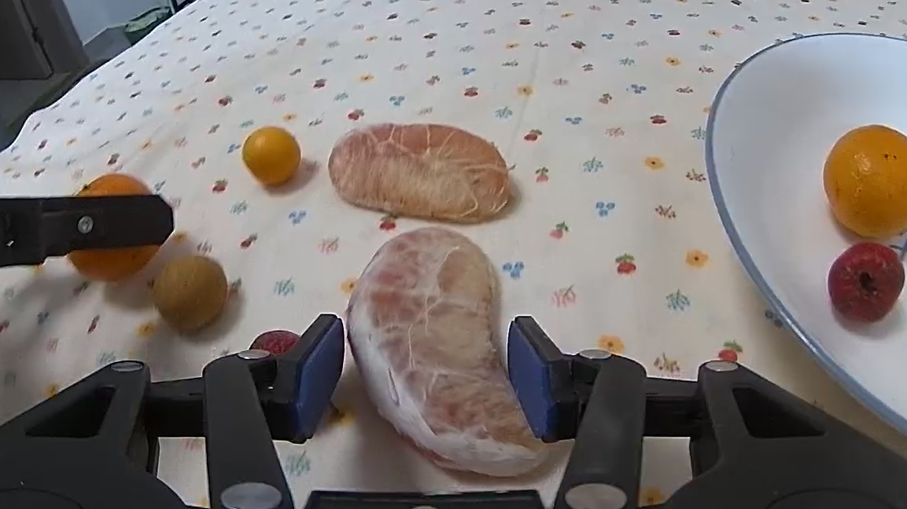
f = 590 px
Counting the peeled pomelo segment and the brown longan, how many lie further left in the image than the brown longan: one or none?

none

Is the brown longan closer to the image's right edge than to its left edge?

no

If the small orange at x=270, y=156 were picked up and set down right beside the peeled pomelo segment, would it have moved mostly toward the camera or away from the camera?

toward the camera

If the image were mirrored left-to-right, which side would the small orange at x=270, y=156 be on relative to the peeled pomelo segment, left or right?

right

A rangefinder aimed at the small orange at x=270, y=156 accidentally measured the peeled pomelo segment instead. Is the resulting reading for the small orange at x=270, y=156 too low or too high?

too low

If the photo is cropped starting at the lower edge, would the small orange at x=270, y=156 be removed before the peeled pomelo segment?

no

